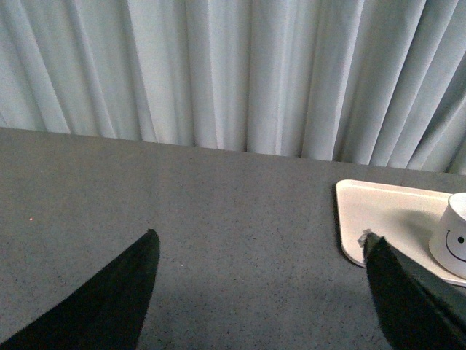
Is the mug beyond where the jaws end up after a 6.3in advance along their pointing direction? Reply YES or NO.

YES

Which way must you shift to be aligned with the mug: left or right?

right

